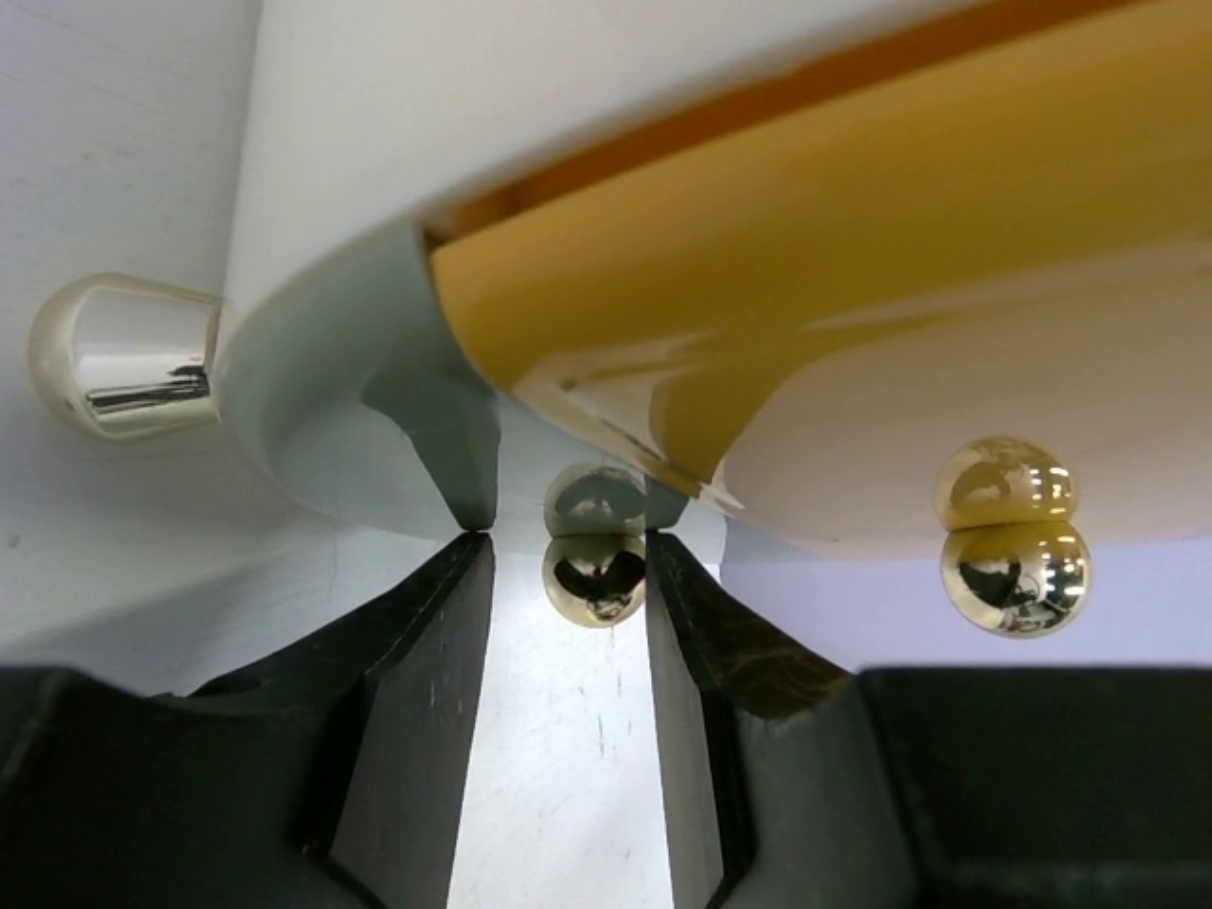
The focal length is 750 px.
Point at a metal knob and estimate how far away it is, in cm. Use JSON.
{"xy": [120, 341], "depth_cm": 12.1}
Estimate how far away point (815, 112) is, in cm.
4.7
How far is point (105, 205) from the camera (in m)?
0.126
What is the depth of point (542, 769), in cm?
24.3
